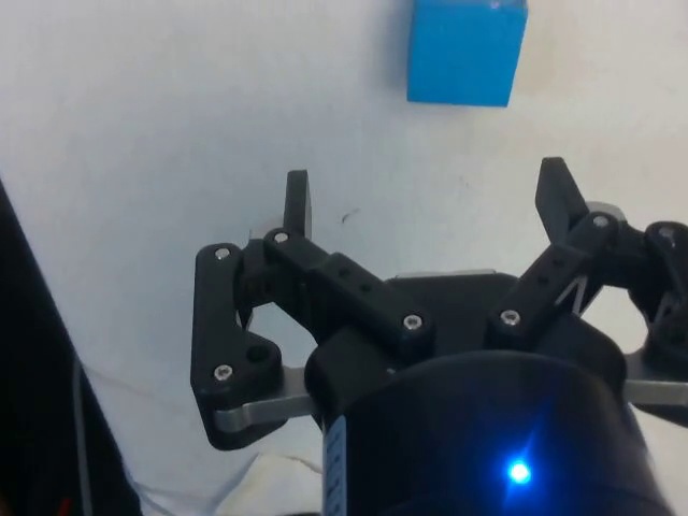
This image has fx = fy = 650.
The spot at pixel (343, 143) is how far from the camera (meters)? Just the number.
0.401
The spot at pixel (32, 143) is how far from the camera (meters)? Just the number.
0.420
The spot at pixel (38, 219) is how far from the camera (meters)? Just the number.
0.460
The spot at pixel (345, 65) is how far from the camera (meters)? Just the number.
0.369
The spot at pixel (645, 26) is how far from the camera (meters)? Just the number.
0.342
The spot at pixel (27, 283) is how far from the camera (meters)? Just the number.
0.514
